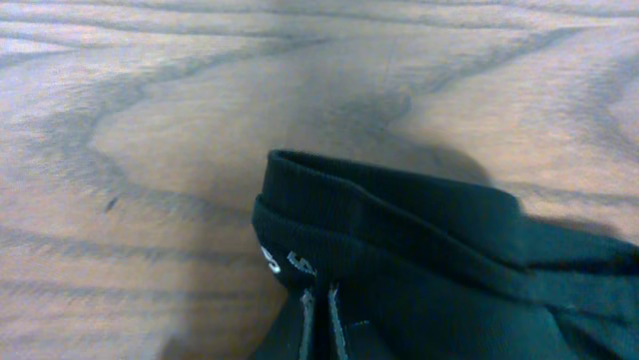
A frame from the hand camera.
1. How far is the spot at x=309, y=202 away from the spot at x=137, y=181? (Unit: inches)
2.5
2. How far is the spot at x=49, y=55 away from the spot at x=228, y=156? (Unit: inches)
3.2
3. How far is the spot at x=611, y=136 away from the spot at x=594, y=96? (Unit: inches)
0.7
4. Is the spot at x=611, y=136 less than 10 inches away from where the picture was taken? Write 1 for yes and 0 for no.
1
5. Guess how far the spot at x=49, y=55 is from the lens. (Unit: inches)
4.9
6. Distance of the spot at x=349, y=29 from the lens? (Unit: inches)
5.2
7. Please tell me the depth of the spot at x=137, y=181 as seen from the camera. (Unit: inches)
4.5
